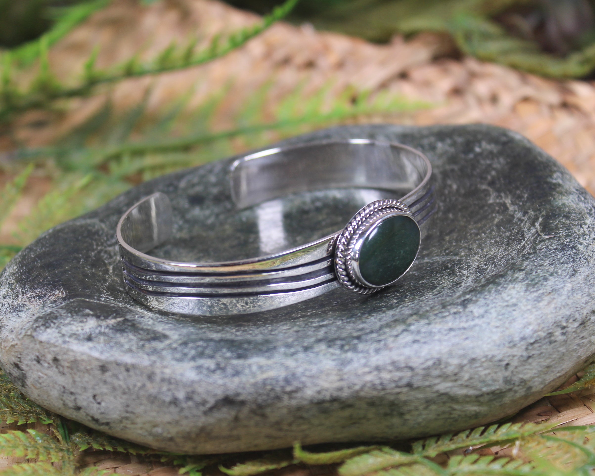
Check: the green pounamu stone near (389, 250) nearer than 10 cm to camera? Write 1 for yes and 0 for no. 0
Please determine how far apart the fern frond near (477, 437) and the sterling silver bangle near (299, 265) are. 4.4 cm
depth from camera for the fern frond near (477, 437) 13.6 cm
Judging by depth only, is the sterling silver bangle near (299, 265) nearer to the viewer than the spot at (464, 131)? Write 1 for yes and 0 for no. 1
Say how far the silver bezel setting near (357, 240) is from the spot at (391, 401). 3.5 cm
